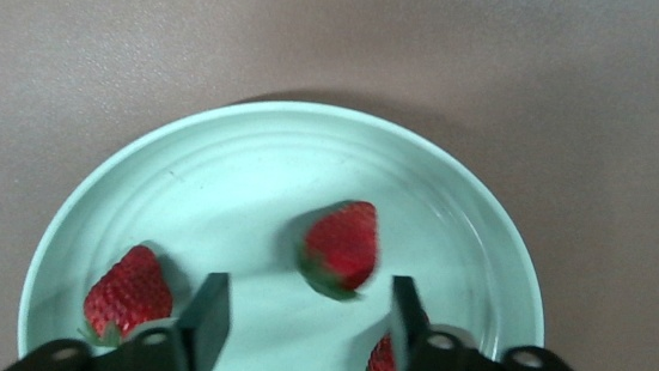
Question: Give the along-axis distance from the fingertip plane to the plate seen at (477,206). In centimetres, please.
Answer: Along the gripper's pointing direction, the plate seen at (477,206) lies ahead of the fingertips by 1.4 cm.

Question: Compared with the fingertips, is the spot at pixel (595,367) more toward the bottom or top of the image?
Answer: The spot at pixel (595,367) is closer to the bottom edge than the fingertips.

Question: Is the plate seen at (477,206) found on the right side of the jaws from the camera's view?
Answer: Yes.

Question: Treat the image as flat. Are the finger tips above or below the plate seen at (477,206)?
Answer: The finger tips appear below the plate seen at (477,206) in the image.

